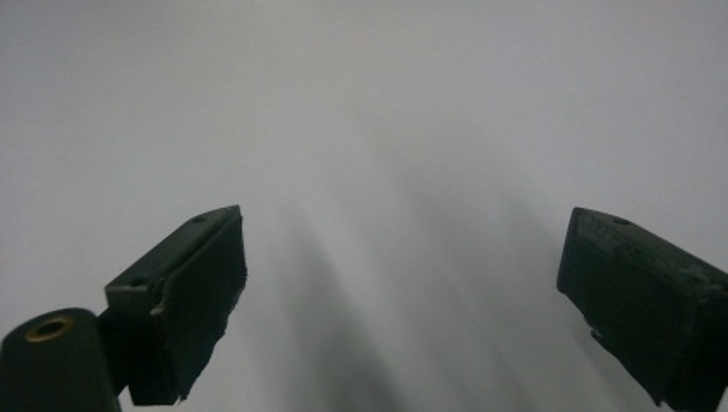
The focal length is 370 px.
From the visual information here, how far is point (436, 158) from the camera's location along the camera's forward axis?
0.535ft

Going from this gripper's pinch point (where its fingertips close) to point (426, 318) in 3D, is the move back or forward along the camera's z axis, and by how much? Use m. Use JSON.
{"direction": "forward", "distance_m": 0.019}

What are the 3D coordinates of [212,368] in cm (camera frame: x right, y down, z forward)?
(-5.2, 5.6, 12.9)

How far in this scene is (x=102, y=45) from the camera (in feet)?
0.703

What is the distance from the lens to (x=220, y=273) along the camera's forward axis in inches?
3.13

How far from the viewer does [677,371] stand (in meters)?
0.062

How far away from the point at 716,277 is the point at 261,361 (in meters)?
0.123

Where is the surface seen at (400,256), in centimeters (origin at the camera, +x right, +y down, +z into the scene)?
(1.4, 2.0, 14.3)

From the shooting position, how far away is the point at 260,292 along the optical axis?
140 mm

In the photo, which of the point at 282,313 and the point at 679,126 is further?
the point at 679,126

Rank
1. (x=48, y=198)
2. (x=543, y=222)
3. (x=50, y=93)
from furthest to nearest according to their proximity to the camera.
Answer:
(x=50, y=93)
(x=48, y=198)
(x=543, y=222)

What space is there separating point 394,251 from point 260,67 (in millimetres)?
124

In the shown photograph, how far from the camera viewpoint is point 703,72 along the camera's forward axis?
17.9 cm

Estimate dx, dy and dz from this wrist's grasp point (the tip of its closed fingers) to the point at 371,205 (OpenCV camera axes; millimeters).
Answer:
(-5, -7, 42)

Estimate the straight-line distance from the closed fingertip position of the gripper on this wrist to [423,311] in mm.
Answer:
39

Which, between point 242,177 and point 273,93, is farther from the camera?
point 273,93

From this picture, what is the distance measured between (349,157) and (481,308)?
8.3cm

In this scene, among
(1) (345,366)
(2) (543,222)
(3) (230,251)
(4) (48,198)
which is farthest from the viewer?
(4) (48,198)

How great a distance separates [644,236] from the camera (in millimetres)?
74

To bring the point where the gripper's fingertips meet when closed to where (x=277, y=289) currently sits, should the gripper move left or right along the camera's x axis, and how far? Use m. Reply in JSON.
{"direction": "left", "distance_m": 0.041}

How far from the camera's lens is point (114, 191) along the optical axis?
0.166m

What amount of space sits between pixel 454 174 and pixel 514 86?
61 millimetres

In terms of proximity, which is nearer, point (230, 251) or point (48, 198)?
point (230, 251)

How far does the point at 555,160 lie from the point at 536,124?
20 millimetres

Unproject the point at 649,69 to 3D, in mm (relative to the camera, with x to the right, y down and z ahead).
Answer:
(141, -67, 182)

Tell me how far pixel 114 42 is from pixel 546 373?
0.271 meters

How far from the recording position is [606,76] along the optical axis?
18.1 cm
